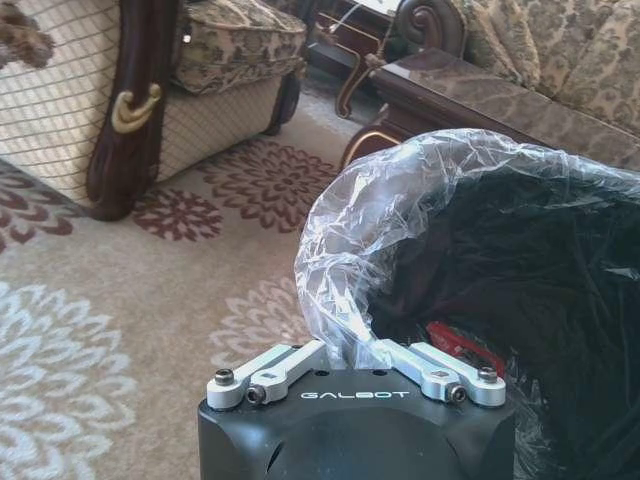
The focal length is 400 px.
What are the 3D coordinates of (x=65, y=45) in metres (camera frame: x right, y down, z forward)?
(-0.434, -0.340, 0.659)

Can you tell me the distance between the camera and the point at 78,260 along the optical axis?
2.491 feet

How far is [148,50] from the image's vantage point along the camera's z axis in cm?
70.1

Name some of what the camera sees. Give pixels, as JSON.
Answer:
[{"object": "crinkly clear liner", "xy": [350, 230]}]

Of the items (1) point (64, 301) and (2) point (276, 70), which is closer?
(1) point (64, 301)

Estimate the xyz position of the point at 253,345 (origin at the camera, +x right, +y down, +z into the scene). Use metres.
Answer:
(-0.131, 0.190, 0.752)

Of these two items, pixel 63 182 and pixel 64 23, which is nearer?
pixel 64 23

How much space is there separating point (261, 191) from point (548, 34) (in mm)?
1755

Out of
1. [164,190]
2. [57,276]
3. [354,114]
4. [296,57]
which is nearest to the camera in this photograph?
[57,276]

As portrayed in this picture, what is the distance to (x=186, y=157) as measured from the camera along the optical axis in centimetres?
102.1

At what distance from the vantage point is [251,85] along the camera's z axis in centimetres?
114.6

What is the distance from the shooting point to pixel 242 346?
2.433 ft

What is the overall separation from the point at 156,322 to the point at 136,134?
1.214 ft

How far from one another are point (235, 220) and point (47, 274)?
0.440m

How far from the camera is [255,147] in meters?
1.401

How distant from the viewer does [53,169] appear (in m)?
0.746

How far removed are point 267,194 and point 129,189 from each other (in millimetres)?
424

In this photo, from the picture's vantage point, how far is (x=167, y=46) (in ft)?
2.417
